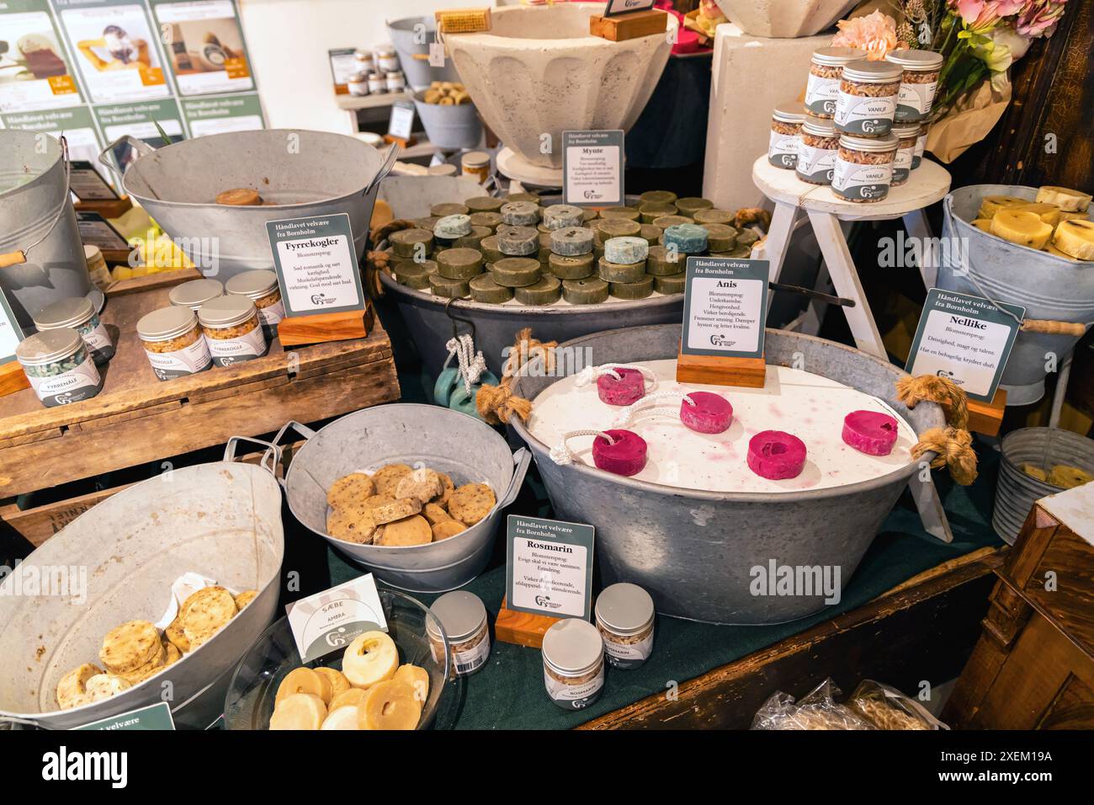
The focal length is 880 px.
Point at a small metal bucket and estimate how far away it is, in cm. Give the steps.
Location: (407, 447)
Opposite edges: (278, 440), (503, 509)
Size in pixels = √((503 - 278)² + (509 - 440)²) = 235 px
Real size ≈ 27.4 cm
Depth = focal length · real size / size in pixels = 880 · 27.4 / 235 = 102.6 cm
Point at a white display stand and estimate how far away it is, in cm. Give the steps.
Location: (843, 265)
Opposite edges: (765, 153), (948, 541)
Size in pixels = √((948 - 765)² + (541 - 153)²) = 429 px
Real size ≈ 50.4 cm
Depth = focal length · real size / size in pixels = 880 · 50.4 / 429 = 103.4 cm
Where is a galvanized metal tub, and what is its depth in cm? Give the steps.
Location: (725, 525)
Opposite edges: (554, 505), (919, 469)
Size in pixels = √((919 - 554)² + (505 - 469)²) = 367 px
Real size ≈ 36.2 cm
Depth = focal length · real size / size in pixels = 880 · 36.2 / 367 = 86.8 cm
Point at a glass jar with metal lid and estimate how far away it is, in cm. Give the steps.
Location: (462, 632)
Opposite edges: (454, 592), (469, 676)
Size in pixels = √((469 - 454)² + (676 - 592)²) = 85 px
Real size ≈ 8.7 cm
Depth = focal length · real size / size in pixels = 880 · 8.7 / 85 = 90.1 cm
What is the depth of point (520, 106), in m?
1.281
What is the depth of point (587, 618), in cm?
90.5
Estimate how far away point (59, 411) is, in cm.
93.1
